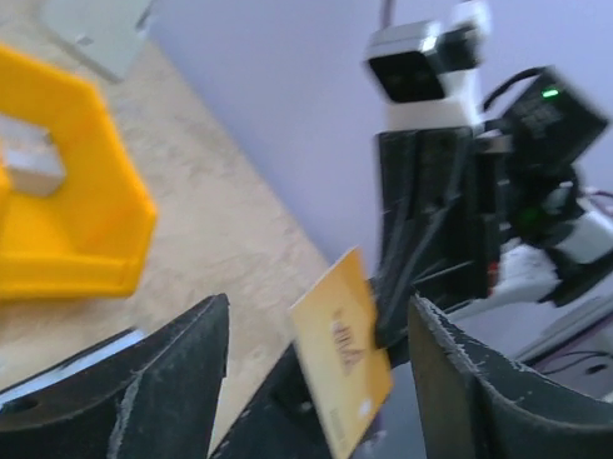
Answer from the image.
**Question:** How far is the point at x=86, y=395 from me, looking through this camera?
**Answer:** 80 millimetres.

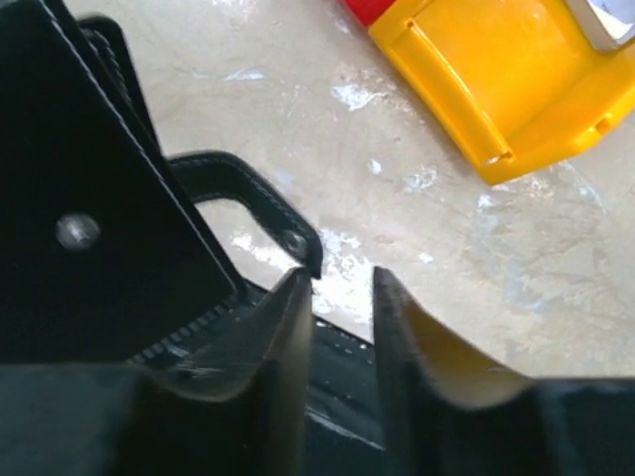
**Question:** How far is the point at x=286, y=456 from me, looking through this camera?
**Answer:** 103 millimetres.

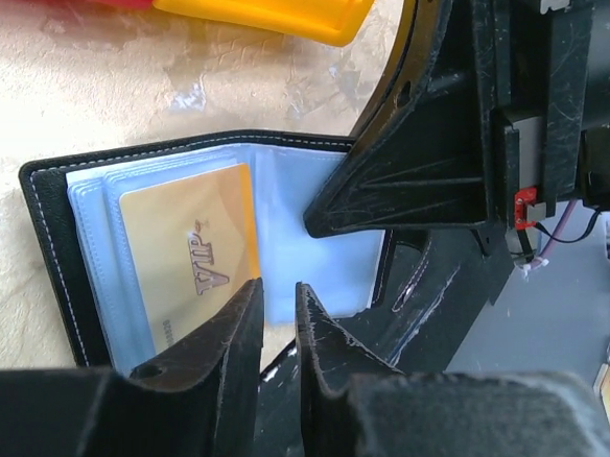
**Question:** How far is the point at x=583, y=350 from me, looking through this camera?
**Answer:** 522 millimetres.

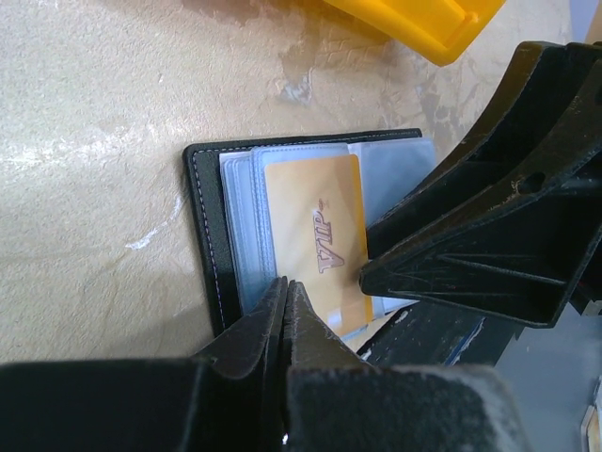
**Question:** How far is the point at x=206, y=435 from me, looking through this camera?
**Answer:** 40 millimetres.

